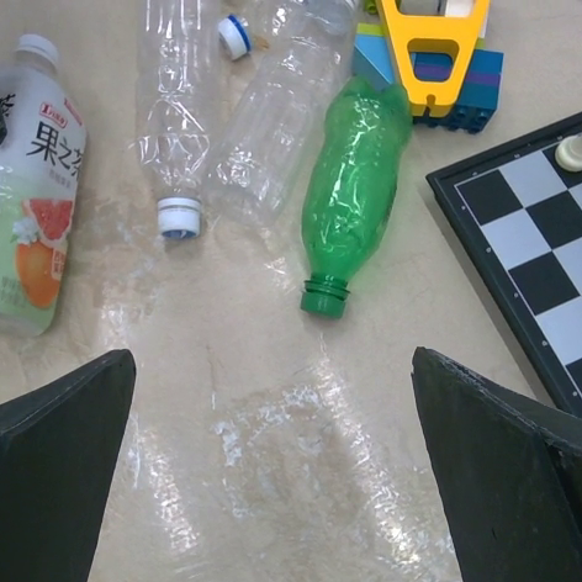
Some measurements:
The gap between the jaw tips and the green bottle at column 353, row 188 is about 19.3 centimetres.
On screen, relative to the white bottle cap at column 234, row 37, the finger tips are lower.
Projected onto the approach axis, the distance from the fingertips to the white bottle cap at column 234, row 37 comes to 33.6 centimetres.
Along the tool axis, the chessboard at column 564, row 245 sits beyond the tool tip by 15.9 centimetres.
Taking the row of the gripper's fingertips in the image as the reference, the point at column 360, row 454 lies below it.
